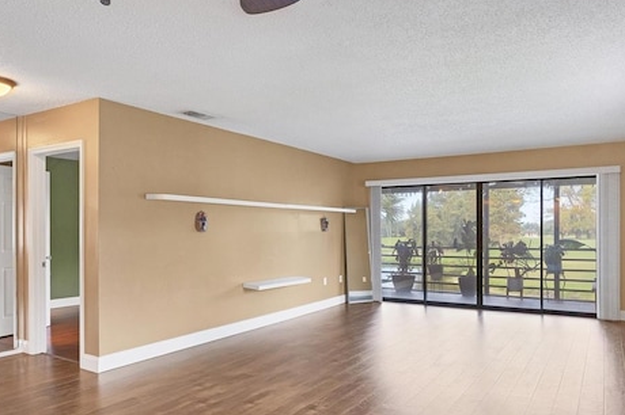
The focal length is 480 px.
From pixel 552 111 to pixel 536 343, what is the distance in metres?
2.58

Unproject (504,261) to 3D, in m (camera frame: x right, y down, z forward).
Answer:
(3.10, 0.86, 7.39)

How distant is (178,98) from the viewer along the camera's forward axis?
4.76 meters

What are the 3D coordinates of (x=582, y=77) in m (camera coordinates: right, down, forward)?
(2.27, -1.09, 3.91)

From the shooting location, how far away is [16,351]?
17.5 ft

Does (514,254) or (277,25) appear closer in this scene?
(277,25)

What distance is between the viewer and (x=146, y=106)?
5.06m

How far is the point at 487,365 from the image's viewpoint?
14.3 feet

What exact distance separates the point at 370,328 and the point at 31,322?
12.7 ft

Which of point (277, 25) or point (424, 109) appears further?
point (424, 109)

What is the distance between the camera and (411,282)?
8.38 meters

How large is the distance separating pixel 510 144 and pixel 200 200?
4.43 metres

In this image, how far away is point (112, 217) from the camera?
4.79m

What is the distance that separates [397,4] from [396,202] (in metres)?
5.99

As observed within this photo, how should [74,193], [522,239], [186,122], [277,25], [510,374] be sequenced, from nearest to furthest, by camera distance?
[277,25], [510,374], [186,122], [522,239], [74,193]

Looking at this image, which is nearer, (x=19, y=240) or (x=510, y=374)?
(x=510, y=374)

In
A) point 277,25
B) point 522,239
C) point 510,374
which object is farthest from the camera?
point 522,239

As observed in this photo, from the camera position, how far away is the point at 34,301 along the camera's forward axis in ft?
17.5

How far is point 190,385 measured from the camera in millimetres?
4051

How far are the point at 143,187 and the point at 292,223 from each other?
2676mm

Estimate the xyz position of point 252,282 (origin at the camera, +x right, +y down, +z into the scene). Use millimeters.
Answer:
(-793, 1012, 6372)

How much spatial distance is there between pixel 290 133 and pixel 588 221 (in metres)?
4.57

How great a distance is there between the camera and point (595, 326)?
19.5 ft
